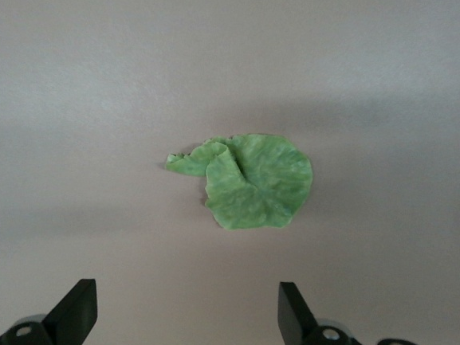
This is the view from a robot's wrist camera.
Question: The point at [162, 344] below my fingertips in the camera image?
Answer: yes

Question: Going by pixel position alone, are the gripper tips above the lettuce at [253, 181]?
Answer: no

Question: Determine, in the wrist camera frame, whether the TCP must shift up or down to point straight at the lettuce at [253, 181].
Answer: up

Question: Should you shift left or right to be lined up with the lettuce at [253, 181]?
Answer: right

